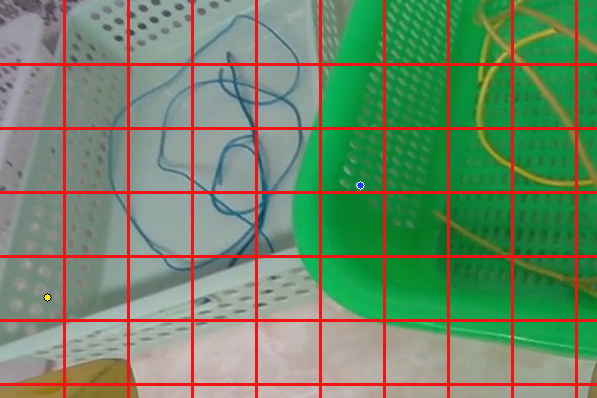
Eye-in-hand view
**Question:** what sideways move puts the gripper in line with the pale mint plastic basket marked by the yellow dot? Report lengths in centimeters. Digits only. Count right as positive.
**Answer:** -22.2

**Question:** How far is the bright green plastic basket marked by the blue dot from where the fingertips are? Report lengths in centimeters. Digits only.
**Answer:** 20.2

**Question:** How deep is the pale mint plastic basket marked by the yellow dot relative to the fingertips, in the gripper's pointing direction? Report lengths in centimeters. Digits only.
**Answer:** 25.0

